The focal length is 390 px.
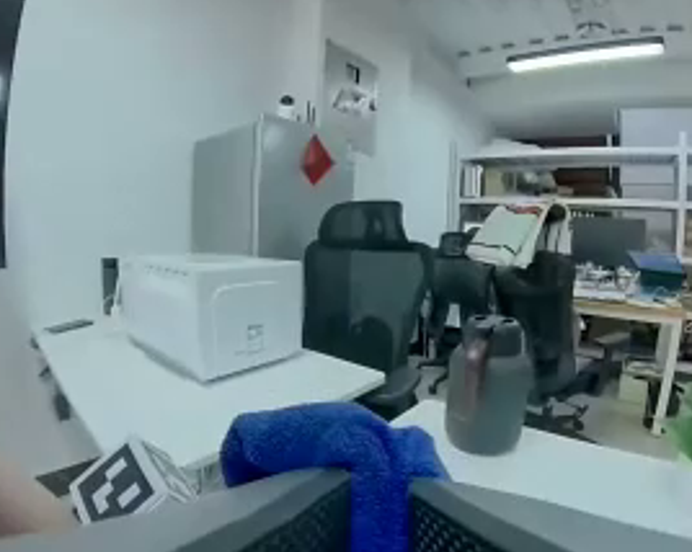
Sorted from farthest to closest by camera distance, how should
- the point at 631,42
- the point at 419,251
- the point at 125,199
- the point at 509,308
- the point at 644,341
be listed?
the point at 644,341
the point at 631,42
the point at 509,308
the point at 125,199
the point at 419,251

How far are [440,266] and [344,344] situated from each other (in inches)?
51.10

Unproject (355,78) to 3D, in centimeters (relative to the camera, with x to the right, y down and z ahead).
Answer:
(3.9, -116.2, 215.7)

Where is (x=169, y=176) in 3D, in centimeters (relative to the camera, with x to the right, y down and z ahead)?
(-79.4, -44.3, 166.3)

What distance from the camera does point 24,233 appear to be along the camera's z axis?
4.091 feet

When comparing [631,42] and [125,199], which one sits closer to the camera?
[125,199]

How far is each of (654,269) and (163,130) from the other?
9.414 ft

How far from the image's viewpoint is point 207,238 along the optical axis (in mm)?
1649

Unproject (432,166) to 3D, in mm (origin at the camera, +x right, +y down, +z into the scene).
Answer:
(743, -961, 3274)

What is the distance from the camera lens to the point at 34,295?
1289mm

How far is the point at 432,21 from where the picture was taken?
2916 millimetres

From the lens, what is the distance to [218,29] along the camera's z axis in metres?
1.725

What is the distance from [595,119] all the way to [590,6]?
5.645 feet

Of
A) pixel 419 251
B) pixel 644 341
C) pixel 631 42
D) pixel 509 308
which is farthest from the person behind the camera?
pixel 644 341

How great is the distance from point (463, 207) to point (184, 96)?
106.28 inches

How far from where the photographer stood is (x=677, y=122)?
343.5cm

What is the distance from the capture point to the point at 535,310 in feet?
5.281

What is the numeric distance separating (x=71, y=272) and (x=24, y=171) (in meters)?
0.421

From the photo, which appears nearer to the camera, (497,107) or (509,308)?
(509,308)

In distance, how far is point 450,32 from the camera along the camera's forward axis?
3.049m

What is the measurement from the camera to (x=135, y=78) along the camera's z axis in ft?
4.871

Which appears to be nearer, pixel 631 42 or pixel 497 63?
pixel 631 42

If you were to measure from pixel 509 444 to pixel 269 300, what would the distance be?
24.36 inches
